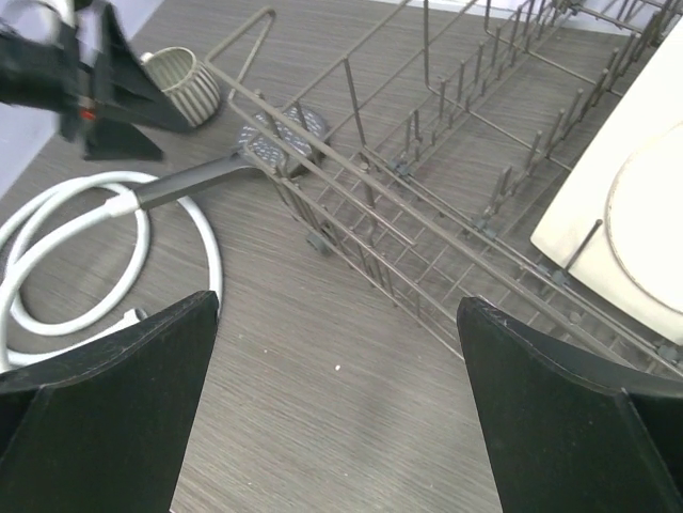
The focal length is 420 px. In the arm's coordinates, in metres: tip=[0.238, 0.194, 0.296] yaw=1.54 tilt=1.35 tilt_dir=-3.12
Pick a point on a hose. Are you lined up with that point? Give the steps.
Hose: at (22, 261)
Spot straight below the gripper: (405, 407)
Gap right in the picture: about -0.348 m
Gap up in the picture: about 0.124 m
Picture right, in the arm's axes = (cos(yaw), sin(yaw)) = (cos(1.54), sin(1.54)) = (0.031, 1.000)
Picture up, in the arm's axes = (-sin(yaw), cos(yaw)) = (-1.000, 0.031)
Move = gap right * picture right + gap up * picture up = -0.348 * (0.031, 1.000) + 0.124 * (-1.000, 0.031) = (-0.135, -0.344) m
Goal = tip + move = (0.238, 0.194) + (-0.135, -0.344) = (0.103, -0.150) m
Distance to move = sqrt((-0.135)^2 + (-0.344)^2) = 0.370 m
Lined up (within 0.02 m)? 0.370 >= 0.02, so no
